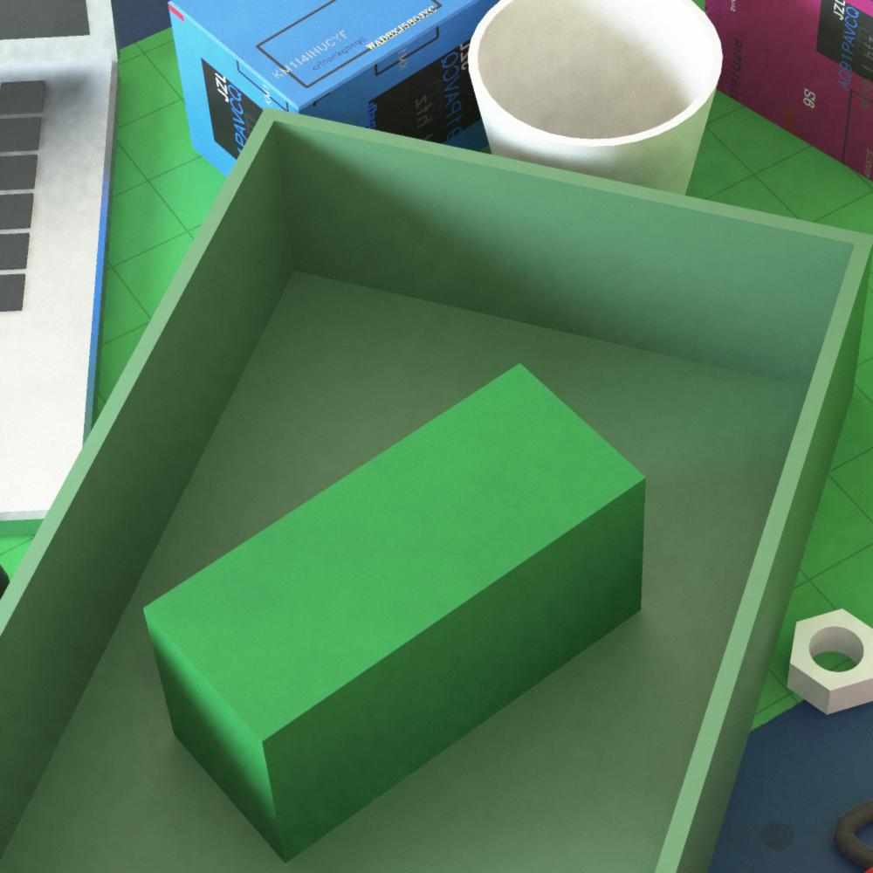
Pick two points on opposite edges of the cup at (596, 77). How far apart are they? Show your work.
Actual span ≈ 8.2 cm
Edges: (469, 51), (711, 102)
Apparent span = √((711 - 469)² + (102 - 51)²) = 247 px
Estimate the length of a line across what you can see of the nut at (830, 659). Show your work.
Actual span ≈ 3.0 cm
Edges: (830, 612), (830, 713)
Apparent span = 713 - 612 = 101 px
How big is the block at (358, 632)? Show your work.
Actual span ≈ 15.3 cm
Edges: (190, 752), (614, 450)
Apparent span = √((614 - 190)² + (752 - 450)²) = 521 px
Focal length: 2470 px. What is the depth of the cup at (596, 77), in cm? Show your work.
Depth = focal length × actual span / apparent span = 2470 × 8.2 / 247 = 82.0 cm
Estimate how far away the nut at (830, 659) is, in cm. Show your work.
Depth = focal length × actual span / apparent span = 2470 × 3.0 / 101 = 73.4 cm
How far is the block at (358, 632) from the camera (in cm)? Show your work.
Depth = focal length × actual span / apparent span = 2470 × 15.3 / 521 = 72.5 cm
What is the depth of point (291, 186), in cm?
81.7
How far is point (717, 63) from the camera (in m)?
0.800
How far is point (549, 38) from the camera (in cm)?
84.1
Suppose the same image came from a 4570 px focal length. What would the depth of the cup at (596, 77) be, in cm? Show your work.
Depth = focal length × actual span / apparent span = 4570 × 8.2 / 247 = 151.7 cm
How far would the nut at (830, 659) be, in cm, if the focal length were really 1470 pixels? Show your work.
Depth = focal length × actual span / apparent span = 1470 × 3.0 / 101 = 43.7 cm
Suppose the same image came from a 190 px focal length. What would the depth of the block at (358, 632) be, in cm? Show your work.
Depth = focal length × actual span / apparent span = 190 × 15.3 / 521 = 5.6 cm
